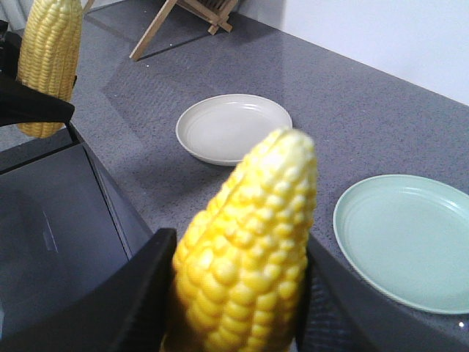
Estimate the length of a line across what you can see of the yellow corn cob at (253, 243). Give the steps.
Real size ≈ 3.2 cm
Edges: (185, 234), (306, 251)
Size in the image = sqrt((306 - 185)^2 + (251 - 234)^2) = 122 px
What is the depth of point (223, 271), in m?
0.082
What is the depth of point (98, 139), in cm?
69.5
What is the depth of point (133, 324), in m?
0.068
